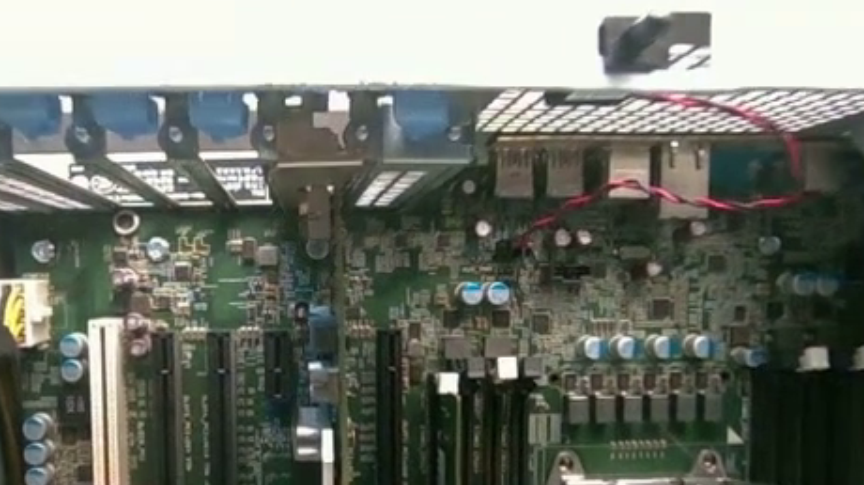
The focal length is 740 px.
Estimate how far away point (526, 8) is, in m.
0.121
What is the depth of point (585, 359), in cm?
27.8
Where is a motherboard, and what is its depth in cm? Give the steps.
Location: (464, 373)
Opposite edges: (25, 392), (749, 418)
Apparent span = sqrt((749 - 25)^2 + (418 - 392)^2) = 724 px
Actual span: about 27.3 cm
Distance from the camera = focal length * actual span / apparent span = 740 * 27.3 / 724 = 27.9 cm
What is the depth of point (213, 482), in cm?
27.6
